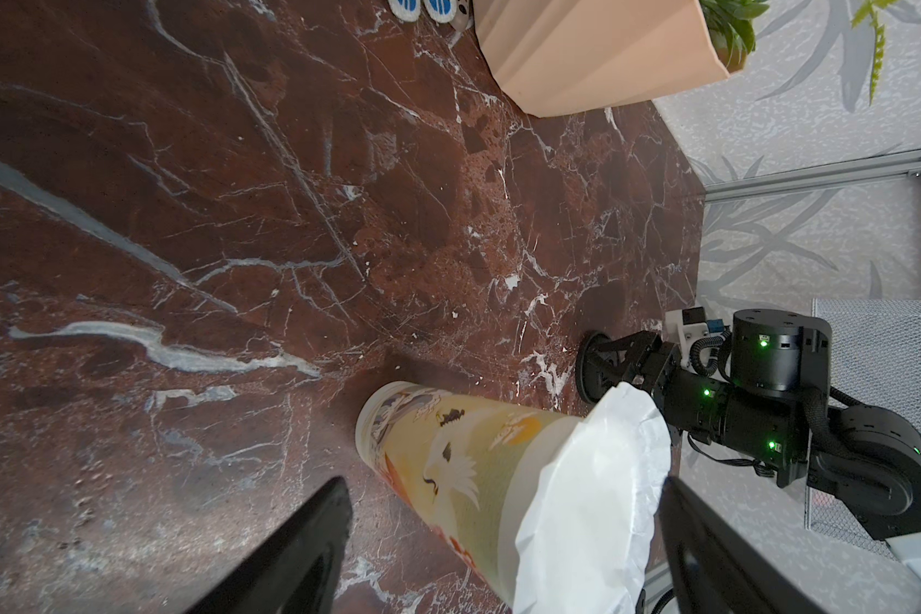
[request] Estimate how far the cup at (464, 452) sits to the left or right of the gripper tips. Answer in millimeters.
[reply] 19 millimeters left
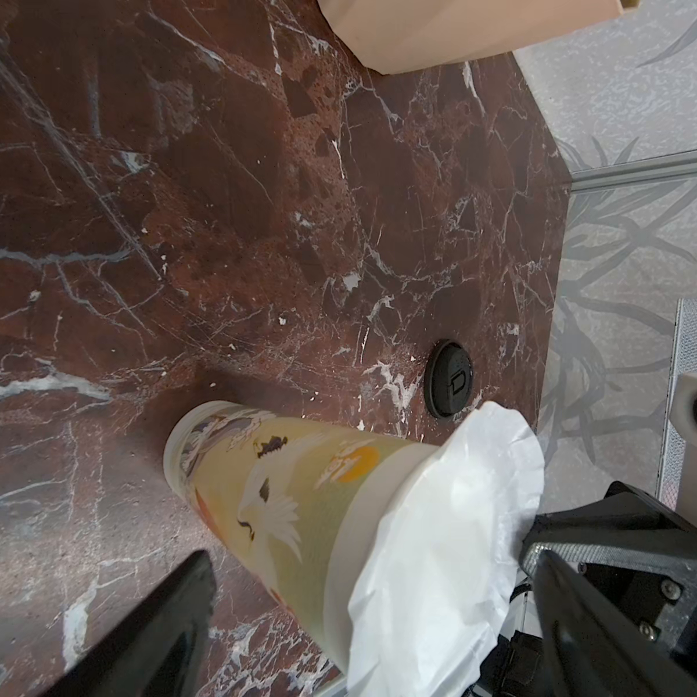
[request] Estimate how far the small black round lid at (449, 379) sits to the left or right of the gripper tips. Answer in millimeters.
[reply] 86 millimeters right
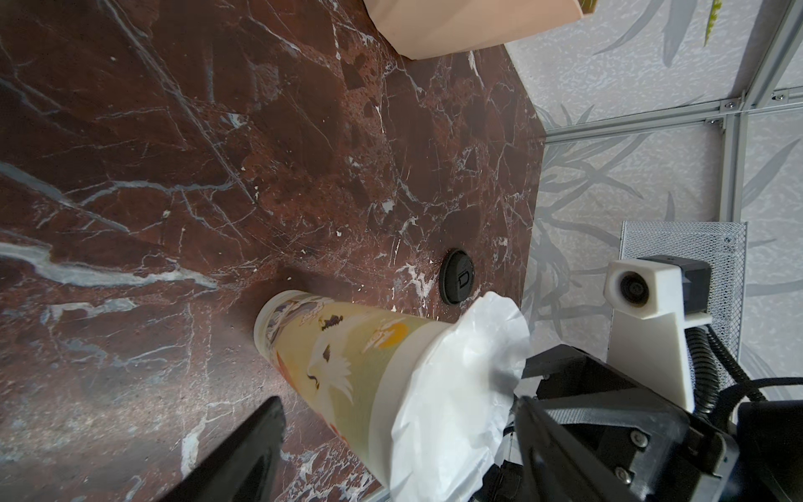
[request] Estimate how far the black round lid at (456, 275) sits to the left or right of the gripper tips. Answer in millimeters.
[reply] 89 millimeters right
